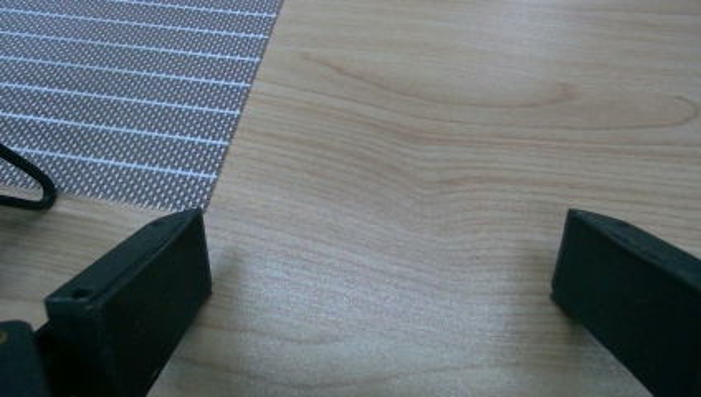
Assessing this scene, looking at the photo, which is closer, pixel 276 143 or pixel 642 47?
pixel 276 143

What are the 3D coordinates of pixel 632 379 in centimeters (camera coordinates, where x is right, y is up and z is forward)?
(6.9, -4.4, 8.6)

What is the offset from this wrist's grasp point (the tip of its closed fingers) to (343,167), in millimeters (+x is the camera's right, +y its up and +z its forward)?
(-11, 18, 1)

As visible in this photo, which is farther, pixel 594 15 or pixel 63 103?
pixel 594 15

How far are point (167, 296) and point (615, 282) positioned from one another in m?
0.09

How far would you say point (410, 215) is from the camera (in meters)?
0.11

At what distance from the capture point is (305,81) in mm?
130

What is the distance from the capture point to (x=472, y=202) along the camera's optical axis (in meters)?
0.11

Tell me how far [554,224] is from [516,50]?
0.07 m

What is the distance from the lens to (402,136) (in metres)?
0.12

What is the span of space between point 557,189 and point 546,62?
0.182ft

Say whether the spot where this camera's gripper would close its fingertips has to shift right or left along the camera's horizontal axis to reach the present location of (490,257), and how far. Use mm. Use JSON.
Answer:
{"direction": "right", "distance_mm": 31}

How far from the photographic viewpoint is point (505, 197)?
0.358ft

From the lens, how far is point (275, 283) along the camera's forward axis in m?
0.10

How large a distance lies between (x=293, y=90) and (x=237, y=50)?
3.1 centimetres

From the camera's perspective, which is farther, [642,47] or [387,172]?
[642,47]

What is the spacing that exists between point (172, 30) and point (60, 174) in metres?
0.07

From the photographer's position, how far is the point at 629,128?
121 mm

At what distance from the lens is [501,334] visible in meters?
0.09

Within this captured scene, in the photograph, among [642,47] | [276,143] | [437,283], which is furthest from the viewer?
[642,47]

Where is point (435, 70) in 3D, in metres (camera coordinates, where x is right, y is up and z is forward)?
(0.032, 0.048, 0.133)

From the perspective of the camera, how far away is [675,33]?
141 millimetres

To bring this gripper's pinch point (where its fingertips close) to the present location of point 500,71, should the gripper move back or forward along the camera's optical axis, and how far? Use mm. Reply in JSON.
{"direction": "forward", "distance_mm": 20}

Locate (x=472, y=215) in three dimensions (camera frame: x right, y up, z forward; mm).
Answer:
(37, -5, 106)

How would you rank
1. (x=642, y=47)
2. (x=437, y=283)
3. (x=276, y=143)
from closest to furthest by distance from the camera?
(x=437, y=283) < (x=276, y=143) < (x=642, y=47)

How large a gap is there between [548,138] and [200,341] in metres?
0.12

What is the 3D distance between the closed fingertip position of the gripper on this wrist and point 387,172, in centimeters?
1.7
